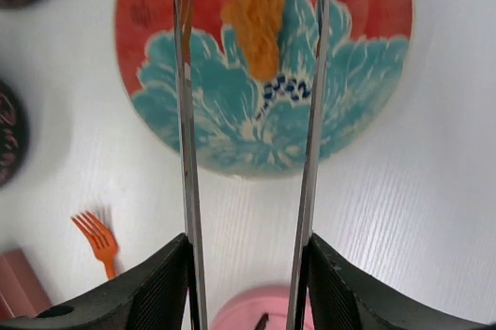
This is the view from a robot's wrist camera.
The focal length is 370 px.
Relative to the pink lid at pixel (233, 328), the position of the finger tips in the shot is higher.
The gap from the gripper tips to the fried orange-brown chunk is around 7 inches.
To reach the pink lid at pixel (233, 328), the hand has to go left.
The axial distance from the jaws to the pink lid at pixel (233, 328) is 1 inch.
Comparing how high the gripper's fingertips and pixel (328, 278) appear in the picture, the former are higher.
